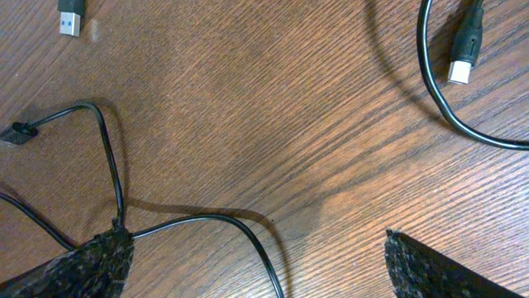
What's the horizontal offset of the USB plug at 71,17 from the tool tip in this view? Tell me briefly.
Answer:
Approximately 12 cm left.
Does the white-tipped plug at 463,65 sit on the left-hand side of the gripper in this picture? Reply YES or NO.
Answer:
NO.
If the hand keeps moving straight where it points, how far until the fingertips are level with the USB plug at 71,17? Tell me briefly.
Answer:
11 cm in the pointing direction.
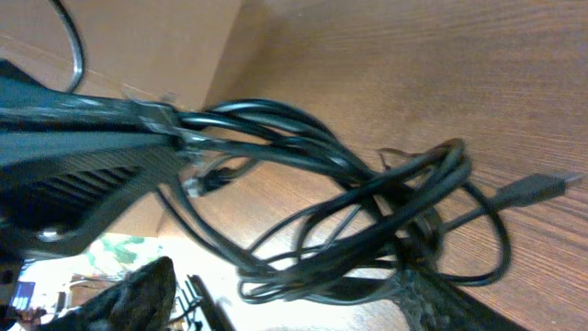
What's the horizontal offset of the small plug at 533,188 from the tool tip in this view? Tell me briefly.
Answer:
Approximately 19 cm right.
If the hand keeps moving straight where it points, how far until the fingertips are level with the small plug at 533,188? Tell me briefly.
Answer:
13 cm in the pointing direction.
